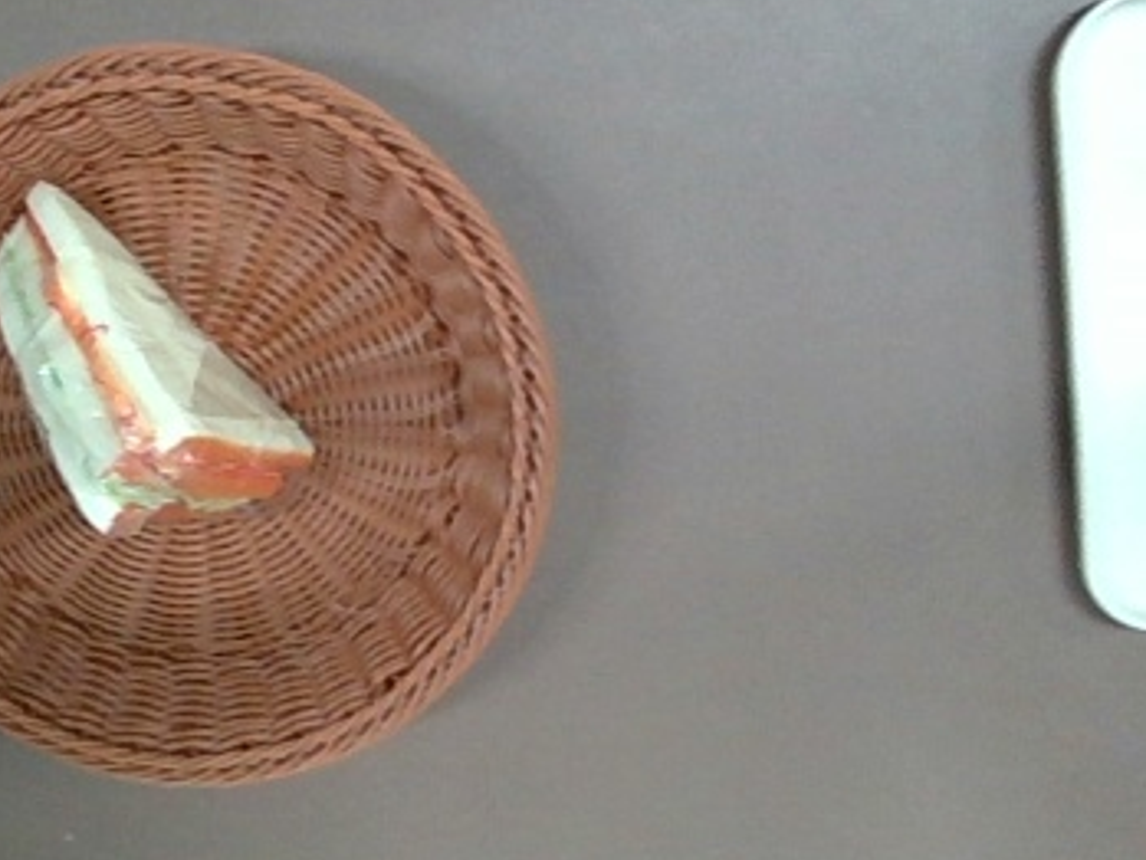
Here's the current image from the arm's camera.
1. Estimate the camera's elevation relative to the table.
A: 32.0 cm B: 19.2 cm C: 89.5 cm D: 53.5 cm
D: 53.5 cm
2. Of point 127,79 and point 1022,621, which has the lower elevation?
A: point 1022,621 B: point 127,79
A: point 1022,621
